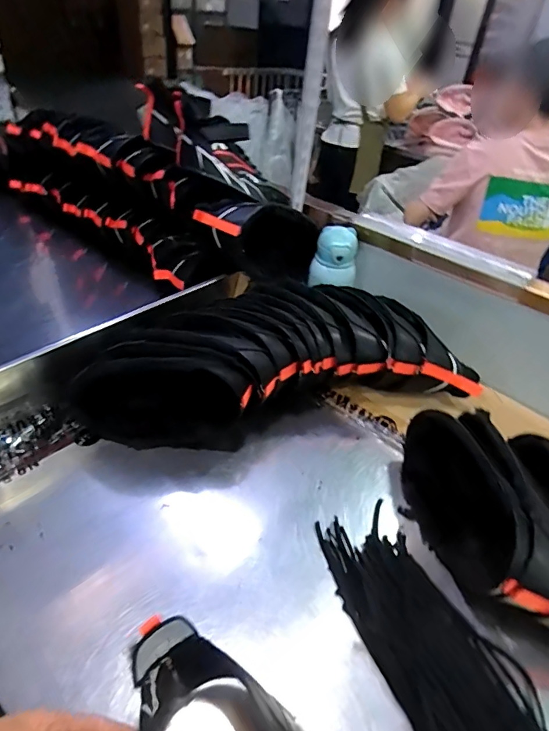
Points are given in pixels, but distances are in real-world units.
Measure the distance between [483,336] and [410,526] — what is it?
1.284 feet

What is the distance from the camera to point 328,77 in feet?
6.868

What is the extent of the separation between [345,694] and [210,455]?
0.926ft

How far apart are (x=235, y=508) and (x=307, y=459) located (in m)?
0.117

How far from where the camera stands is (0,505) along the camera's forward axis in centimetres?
49.1

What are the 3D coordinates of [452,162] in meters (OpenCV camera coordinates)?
(0.520, -0.593, 1.315)

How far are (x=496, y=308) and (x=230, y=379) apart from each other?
0.469m

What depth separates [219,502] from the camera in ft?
1.700

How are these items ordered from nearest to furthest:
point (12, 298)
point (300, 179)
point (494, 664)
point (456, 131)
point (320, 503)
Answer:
point (494, 664) < point (320, 503) < point (300, 179) < point (12, 298) < point (456, 131)

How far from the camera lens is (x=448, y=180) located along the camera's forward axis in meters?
1.335

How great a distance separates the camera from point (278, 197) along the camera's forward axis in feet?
2.532

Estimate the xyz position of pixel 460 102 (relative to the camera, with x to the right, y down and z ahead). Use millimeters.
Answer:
(982, -1386, 2369)

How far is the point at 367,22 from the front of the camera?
6.515ft

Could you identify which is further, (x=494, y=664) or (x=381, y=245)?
(x=381, y=245)

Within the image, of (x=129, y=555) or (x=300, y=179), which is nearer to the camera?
(x=129, y=555)

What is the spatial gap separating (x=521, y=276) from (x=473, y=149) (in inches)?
31.26

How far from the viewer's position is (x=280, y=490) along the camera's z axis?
0.534 meters

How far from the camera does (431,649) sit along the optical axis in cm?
40.8

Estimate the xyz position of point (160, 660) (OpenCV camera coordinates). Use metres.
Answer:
(-0.082, 0.212, 0.323)

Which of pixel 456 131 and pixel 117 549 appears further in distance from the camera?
pixel 456 131

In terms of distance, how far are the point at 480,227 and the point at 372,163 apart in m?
0.831

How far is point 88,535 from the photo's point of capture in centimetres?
48.0

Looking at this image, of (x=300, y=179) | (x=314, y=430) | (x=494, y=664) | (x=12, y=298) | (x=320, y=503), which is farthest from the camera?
(x=12, y=298)
